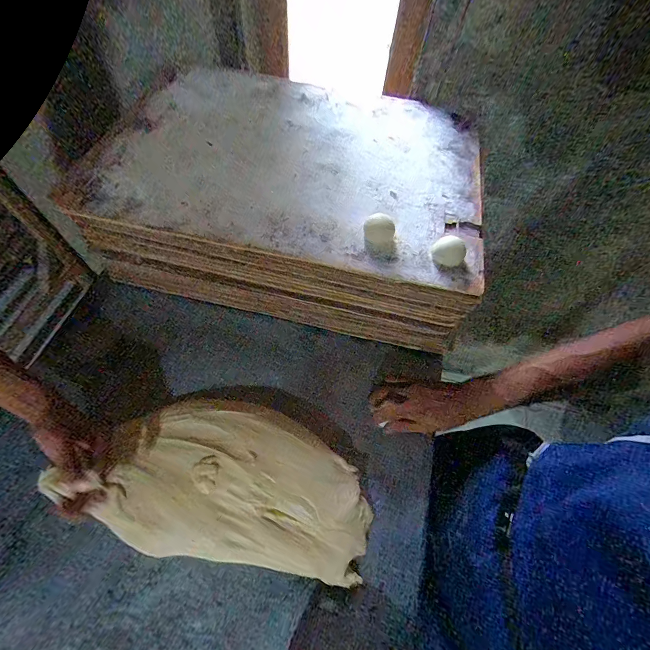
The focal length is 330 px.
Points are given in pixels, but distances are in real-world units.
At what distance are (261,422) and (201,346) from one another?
7.37 inches

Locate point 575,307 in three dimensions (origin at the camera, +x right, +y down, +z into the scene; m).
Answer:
(0.306, -0.022, 0.398)

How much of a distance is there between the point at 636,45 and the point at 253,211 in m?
0.411

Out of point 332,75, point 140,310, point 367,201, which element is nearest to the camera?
point 367,201

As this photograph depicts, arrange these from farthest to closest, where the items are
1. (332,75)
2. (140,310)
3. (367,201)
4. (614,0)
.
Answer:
(332,75)
(140,310)
(367,201)
(614,0)

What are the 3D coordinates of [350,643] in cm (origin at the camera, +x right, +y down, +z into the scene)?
(2.9, 36.0, 36.9)

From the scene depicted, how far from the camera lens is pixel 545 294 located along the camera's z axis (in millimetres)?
403

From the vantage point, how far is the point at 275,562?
0.396 metres

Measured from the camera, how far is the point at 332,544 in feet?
1.330

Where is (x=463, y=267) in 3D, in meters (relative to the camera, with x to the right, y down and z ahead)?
(0.191, -0.079, 0.448)

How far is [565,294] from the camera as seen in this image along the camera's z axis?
15.51 inches

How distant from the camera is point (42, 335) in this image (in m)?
0.493

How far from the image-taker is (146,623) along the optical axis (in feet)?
1.234

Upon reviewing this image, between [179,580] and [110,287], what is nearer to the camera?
[179,580]

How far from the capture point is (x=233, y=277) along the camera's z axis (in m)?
0.521

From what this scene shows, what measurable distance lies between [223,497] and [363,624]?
22.0cm

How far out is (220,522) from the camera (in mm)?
401

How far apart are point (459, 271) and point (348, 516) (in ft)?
1.161

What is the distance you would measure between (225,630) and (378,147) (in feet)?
2.401

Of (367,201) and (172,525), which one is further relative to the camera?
(367,201)

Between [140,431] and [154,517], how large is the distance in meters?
0.116

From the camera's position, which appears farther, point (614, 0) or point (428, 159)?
point (428, 159)

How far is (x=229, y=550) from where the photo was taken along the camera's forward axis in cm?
39.5
